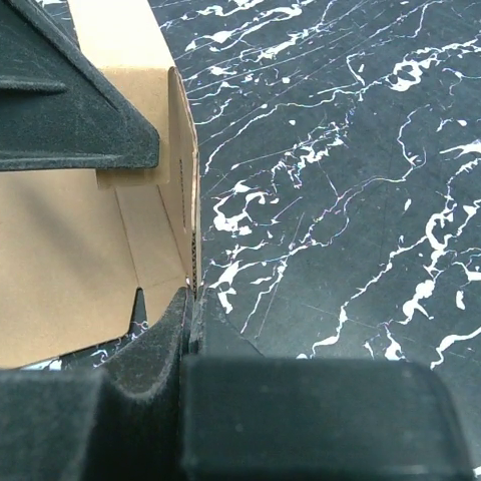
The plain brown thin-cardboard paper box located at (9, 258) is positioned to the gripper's left.
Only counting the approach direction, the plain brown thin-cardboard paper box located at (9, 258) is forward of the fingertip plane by 3.2 in.
